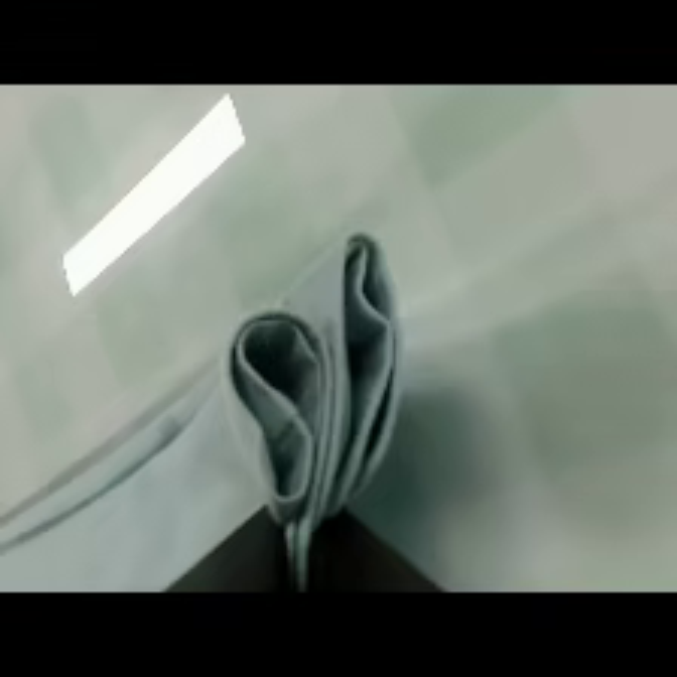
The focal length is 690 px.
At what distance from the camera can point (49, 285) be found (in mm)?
292

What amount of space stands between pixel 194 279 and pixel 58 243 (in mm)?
82

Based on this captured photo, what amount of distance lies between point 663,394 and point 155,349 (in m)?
0.168

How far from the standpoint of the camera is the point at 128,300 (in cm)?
26.1

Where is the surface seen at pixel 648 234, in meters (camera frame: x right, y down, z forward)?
(0.073, -0.029, 0.143)

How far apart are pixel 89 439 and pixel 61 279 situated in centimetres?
6.7

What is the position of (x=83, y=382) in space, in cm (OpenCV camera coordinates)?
(-8.7, 0.2, 28.6)

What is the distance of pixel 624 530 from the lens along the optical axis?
0.512ft

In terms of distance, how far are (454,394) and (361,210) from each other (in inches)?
2.21

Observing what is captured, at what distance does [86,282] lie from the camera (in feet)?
0.906

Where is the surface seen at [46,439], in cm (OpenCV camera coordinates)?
(-10.9, 2.8, 30.6)

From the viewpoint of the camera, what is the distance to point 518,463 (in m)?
0.170

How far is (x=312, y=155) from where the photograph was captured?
196mm

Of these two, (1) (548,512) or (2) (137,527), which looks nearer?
(1) (548,512)

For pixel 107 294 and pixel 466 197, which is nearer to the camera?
pixel 466 197

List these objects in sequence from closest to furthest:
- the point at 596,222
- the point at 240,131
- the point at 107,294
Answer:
the point at 596,222 < the point at 240,131 < the point at 107,294

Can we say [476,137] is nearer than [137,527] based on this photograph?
Yes

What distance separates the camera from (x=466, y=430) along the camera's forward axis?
0.177 m

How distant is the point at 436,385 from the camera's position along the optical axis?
181 millimetres

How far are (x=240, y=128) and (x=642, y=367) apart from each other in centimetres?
13.5

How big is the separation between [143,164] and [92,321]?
0.223ft

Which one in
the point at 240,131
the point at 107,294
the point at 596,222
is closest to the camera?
the point at 596,222

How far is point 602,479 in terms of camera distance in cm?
15.7
